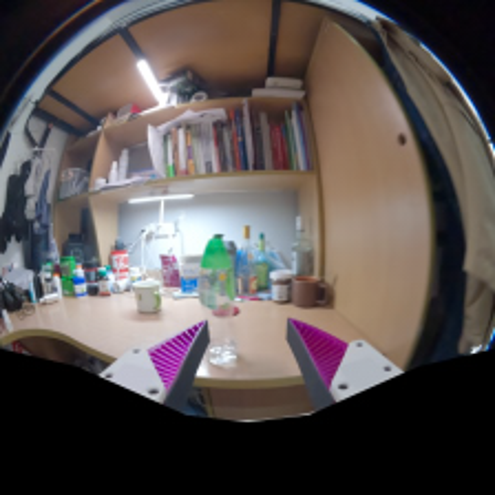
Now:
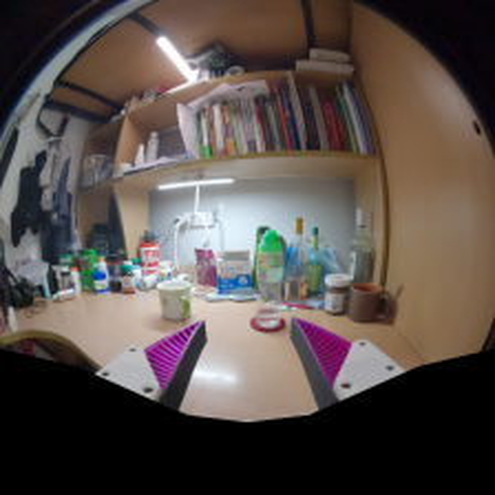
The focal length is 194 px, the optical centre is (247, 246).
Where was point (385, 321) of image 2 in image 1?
[326, 306]
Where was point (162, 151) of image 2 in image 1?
[131, 166]
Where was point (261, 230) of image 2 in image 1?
[217, 237]
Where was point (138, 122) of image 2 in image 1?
[112, 139]
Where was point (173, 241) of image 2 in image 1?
[140, 249]
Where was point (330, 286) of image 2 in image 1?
[275, 279]
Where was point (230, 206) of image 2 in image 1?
[190, 217]
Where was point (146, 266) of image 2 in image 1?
[118, 272]
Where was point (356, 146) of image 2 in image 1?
[297, 164]
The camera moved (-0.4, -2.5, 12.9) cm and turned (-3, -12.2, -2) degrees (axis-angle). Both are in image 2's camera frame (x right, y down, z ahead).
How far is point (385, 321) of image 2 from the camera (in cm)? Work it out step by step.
Match in image 1: (326, 306)
Lens distortion: too large to triangulate
Estimated depth ~ 39.6 cm
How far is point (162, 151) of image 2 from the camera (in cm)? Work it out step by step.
Match in image 1: (131, 166)
Lens distortion: too large to triangulate
Estimated depth ~ 95.7 cm
